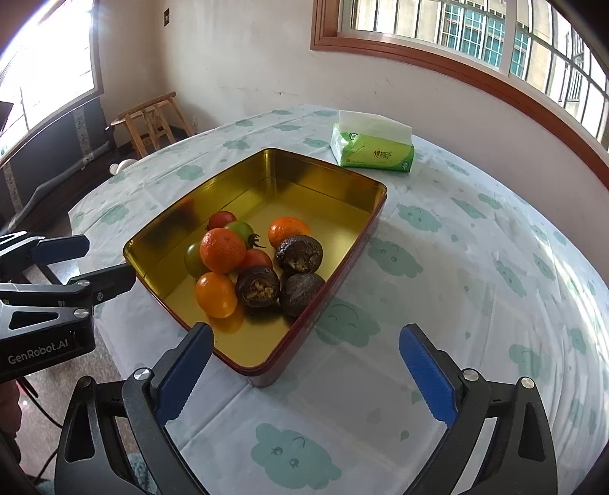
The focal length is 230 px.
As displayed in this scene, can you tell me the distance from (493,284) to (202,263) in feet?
1.07

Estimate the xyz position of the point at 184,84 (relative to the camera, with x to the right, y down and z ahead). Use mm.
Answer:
(-1081, -1558, 1459)

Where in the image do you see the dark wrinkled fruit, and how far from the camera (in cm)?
(260, 286), 17.3 cm

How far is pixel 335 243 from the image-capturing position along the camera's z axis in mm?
252

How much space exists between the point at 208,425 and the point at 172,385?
0.341ft

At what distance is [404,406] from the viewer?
0.14 m

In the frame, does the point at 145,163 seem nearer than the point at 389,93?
Yes

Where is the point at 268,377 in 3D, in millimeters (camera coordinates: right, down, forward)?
(-23, 77, 136)

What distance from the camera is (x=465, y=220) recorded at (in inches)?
11.76

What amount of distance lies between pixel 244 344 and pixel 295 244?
3.64 inches

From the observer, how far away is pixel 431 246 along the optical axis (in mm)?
258

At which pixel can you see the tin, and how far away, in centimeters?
(327,179), 28.4 centimeters

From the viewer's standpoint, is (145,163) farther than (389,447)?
Yes

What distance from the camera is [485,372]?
0.506ft

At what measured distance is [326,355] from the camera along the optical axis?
0.17m

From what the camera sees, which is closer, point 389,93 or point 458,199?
point 458,199

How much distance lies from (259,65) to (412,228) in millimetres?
1257

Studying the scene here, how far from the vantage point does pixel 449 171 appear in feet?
1.34

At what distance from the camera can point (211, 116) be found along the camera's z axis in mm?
1483
